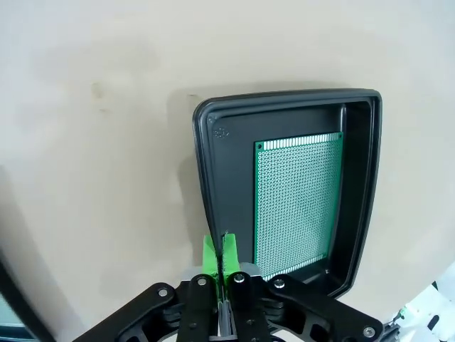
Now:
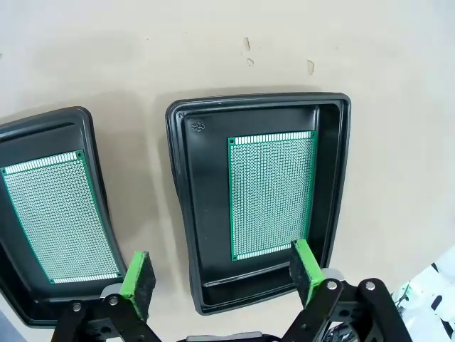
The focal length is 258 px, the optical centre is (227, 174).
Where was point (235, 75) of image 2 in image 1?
[90, 133]
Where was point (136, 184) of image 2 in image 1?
[23, 253]
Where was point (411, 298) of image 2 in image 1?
[407, 317]
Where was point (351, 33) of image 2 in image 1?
[264, 41]
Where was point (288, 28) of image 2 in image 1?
[156, 55]
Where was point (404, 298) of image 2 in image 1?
[399, 317]
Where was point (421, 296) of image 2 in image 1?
[417, 316]
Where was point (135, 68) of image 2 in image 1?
out of view
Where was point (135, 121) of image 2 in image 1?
[5, 195]
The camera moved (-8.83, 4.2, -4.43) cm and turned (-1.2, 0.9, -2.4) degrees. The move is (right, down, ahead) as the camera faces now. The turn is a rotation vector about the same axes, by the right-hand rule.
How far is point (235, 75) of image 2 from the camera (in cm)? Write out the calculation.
Match in image 1: (90, 133)
Lens distortion: too large to triangulate
Depth ≈ 17.9 cm
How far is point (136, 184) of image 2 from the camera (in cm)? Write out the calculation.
Match in image 1: (23, 253)
Lens distortion: too large to triangulate
Depth ≈ 18.6 cm
